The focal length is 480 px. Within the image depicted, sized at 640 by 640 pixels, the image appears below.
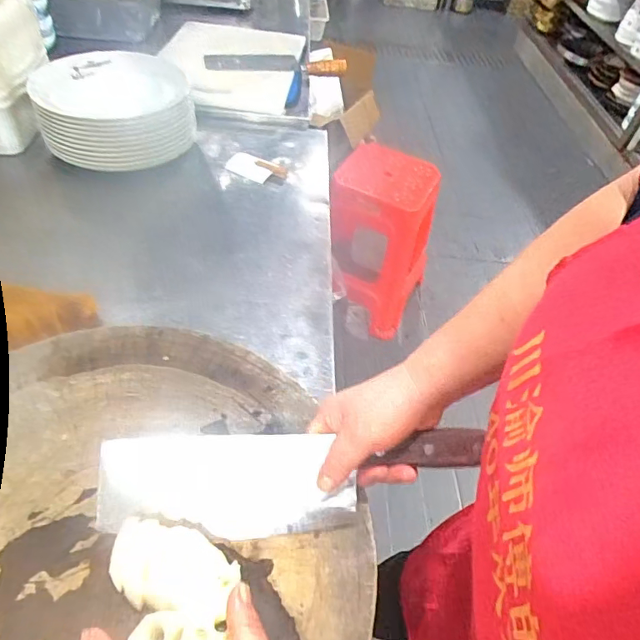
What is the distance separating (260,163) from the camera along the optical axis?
90.2 centimetres

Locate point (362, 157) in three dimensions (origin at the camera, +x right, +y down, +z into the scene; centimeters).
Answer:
(14.2, -53.7, 160.2)

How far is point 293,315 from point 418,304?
1.30m

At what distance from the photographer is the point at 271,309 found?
657 millimetres

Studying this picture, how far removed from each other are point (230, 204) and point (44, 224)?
29.6 centimetres

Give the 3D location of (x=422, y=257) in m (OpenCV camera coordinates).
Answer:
(0.378, -0.228, 1.779)

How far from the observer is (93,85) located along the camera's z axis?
0.93 m

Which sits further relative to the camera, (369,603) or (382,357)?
(382,357)

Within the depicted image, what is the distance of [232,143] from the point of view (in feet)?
3.19

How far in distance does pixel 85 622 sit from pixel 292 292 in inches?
17.35

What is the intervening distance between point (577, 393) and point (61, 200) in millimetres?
869

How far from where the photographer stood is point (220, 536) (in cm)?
38.2

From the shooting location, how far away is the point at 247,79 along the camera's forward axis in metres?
1.17

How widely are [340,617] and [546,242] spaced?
1.053 feet

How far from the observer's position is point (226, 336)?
2.031ft

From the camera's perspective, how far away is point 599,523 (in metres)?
0.13

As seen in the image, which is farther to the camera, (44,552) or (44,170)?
(44,170)

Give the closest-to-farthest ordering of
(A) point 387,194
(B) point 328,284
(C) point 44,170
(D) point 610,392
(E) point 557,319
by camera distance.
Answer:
1. (D) point 610,392
2. (E) point 557,319
3. (B) point 328,284
4. (C) point 44,170
5. (A) point 387,194

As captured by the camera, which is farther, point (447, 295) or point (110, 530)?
point (447, 295)

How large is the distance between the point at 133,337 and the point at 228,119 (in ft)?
2.17

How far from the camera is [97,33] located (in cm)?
128.6

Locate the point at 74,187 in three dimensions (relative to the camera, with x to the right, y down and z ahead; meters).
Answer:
(-0.420, -0.227, 0.828)

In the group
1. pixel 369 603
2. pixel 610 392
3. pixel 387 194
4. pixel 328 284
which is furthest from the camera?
pixel 387 194
